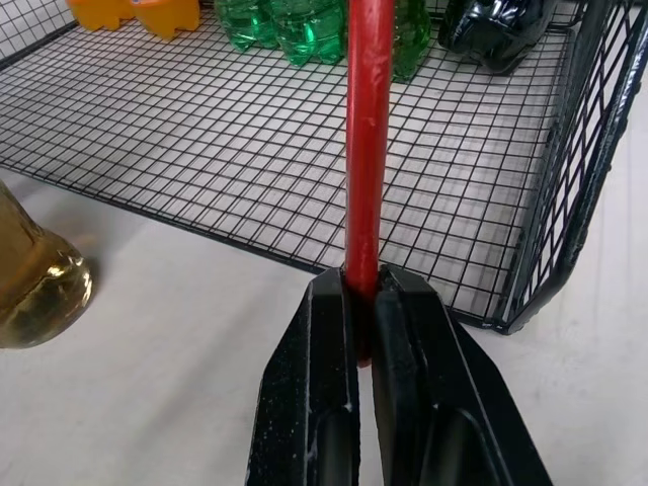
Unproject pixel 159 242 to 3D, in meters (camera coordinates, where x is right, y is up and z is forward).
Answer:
(-0.086, 0.000, 0.216)

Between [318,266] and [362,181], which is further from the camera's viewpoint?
[318,266]

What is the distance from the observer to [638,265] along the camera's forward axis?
169 mm

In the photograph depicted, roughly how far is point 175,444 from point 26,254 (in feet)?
0.345

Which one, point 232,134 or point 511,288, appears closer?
point 511,288

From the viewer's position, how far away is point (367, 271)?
8.2cm

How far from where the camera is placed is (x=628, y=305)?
0.158 m

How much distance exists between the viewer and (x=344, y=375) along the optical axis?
0.062 metres

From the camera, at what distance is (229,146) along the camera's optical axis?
26.2cm

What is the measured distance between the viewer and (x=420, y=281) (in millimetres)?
82

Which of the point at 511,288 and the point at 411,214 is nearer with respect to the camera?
the point at 511,288

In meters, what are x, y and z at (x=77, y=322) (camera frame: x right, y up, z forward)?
(-0.117, -0.039, 0.193)

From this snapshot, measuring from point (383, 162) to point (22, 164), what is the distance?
0.991ft

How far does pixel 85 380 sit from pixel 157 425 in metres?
0.044

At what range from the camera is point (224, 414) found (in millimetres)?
154

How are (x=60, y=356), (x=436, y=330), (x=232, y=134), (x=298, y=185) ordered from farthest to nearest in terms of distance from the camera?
(x=232, y=134)
(x=298, y=185)
(x=60, y=356)
(x=436, y=330)

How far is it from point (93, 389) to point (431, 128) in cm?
22.8

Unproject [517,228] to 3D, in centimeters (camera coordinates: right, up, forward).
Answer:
(9.6, 0.7, 19.1)

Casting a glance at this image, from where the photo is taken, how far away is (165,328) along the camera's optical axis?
183 millimetres

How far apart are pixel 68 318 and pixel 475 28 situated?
27.8 cm

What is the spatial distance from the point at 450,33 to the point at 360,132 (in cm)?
22.4

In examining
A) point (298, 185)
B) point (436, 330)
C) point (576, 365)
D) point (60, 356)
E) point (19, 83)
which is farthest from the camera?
point (19, 83)

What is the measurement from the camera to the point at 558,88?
255 millimetres
